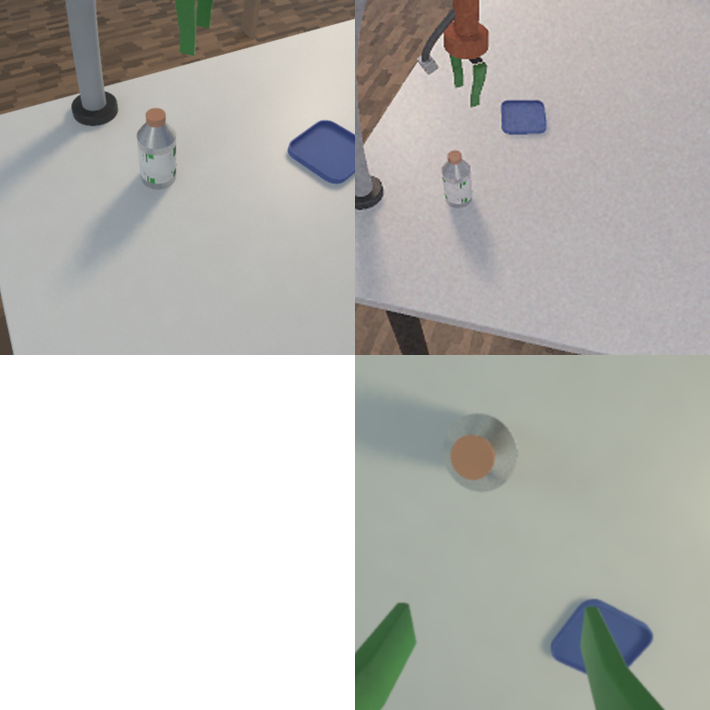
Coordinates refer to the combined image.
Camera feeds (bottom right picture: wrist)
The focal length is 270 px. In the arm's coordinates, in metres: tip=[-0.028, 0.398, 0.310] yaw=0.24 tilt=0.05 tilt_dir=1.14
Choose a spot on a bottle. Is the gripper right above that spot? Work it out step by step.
Bottle: pixel (479, 454)
Going straight down, the gripper lands at: (512, 493)
Error right in the picture ~ -0.020 m
Error up in the picture ~ 0.053 m
Picture right, in the arm's axes = (cos(yaw), sin(yaw)) = (cos(0.24), sin(0.24)) = (0.971, 0.238)
Picture up, in the arm's axes = (-sin(yaw), cos(yaw)) = (-0.238, 0.971)
Move = error right * picture right + error up * picture up = -0.020 * (0.971, 0.238) + 0.053 * (-0.238, 0.971) = (-0.032, 0.047) m
New position = tip + move = (-0.028, 0.398) + (-0.032, 0.047) = (-0.060, 0.445) m
Length of the move = sqrt((-0.032)**2 + 0.047**2) = 0.057 m
Lined up (within 0.02 m)? 0.057 >= 0.02, so no
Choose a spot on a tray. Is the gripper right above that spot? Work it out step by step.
Tray: pixel (621, 627)
Going straight down, the gripper lands at: (512, 493)
Error right in the picture ~ 0.160 m
Error up in the picture ~ -0.199 m
Picture right, in the arm's axes = (cos(yaw), sin(yaw)) = (cos(0.24), sin(0.24)) = (0.971, 0.238)
Picture up, in the arm's axes = (-sin(yaw), cos(yaw)) = (-0.238, 0.971)
Move = error right * picture right + error up * picture up = 0.160 * (0.971, 0.238) + (-0.199) * (-0.238, 0.971) = (0.203, -0.155) m
New position = tip + move = (-0.028, 0.398) + (0.203, -0.155) = (0.175, 0.243) m
Length of the move = sqrt(0.203**2 + (-0.155)**2) = 0.255 m
Lined up (within 0.02 m)? 0.255 >= 0.02, so no
